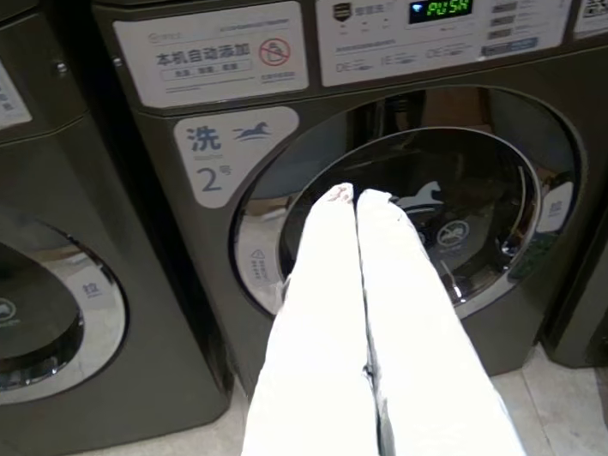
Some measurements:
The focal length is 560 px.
Which is closest to the camera between the point at (x=139, y=421) and the point at (x=485, y=21)? Answer in a sentence.

Weighing the point at (x=139, y=421) against the point at (x=485, y=21) for camera distance, the nearer is the point at (x=485, y=21).

From this vantage point, how far off is the point at (x=412, y=136) (metres)? Roughly is fine. Answer in a sentence.

From where the picture was taken, the point at (x=412, y=136) is about 0.75 m away.

Camera distance of the point at (x=363, y=18) (metres)? Roughly is fine. Answer in a sentence.

From the lens, the point at (x=363, y=18) is about 0.60 m away.

Tell me how far it is between the point at (x=312, y=12) and the point at (x=562, y=15). Measure in metres. Roughly is fine. Answer in a sentence.

distance from the point at (x=312, y=12) to the point at (x=562, y=15) is roughly 0.29 m

Work out how far the point at (x=562, y=15) is from the camera's viewpoint. Measure in metres. Roughly is fine. Answer in a sentence.

Relative to the camera, the point at (x=562, y=15) sits at a depth of 0.64 m.

Quick one: depth of the point at (x=312, y=12) (metres)? Roughly is fine. Answer in a sentence.

The point at (x=312, y=12) sits 0.59 m from the camera.

Depth of the point at (x=544, y=381) from the viewer (metres)? Roughly is fine. Answer in a sentence.

Seen from the camera, the point at (x=544, y=381) lies at a depth of 1.31 m.

